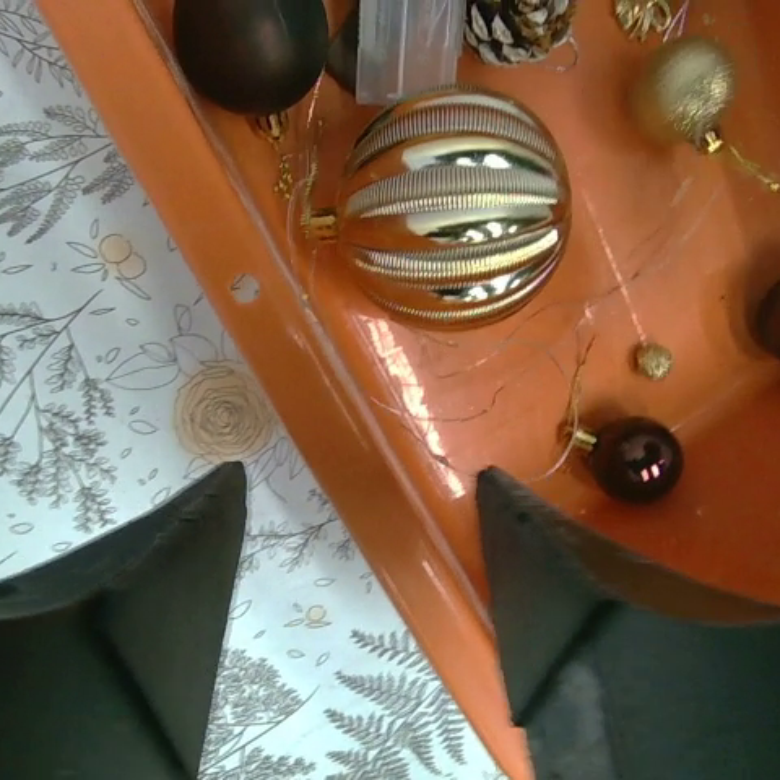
Is the fingertip distance to the gold glitter ball at pixel x=654, y=361 shorter than 10 centimetres? (Y/N)
Answer:
N
Determine whether the gripper is lined up with the frosted pinecone to a tolerance of 5 centimetres. (Y/N)
Answer:
N
How much reach is still needed along the approach axis to get level with the frosted pinecone? A rough figure will do. Say it as you would aloud.
Answer:
Fifteen centimetres
Estimate the straight-line distance from the gripper tips to the gold ribbed ball at pixel x=449, y=220. A rough figure will do. Say it as you would aloud.
Answer:
Eight centimetres
